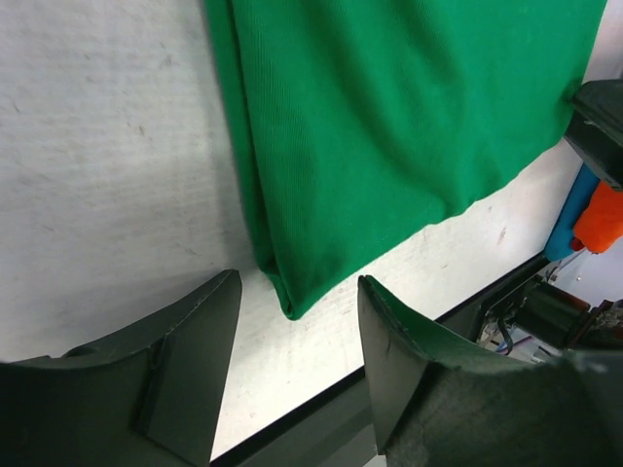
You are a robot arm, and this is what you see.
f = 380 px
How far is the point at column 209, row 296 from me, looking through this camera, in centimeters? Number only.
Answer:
11.3
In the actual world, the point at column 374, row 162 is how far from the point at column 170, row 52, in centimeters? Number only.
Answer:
9.0
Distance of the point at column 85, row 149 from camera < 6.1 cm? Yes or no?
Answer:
No
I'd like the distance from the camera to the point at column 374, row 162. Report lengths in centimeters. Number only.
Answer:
16.1
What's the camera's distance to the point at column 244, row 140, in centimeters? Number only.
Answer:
12.6
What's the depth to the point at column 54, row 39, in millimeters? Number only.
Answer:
86
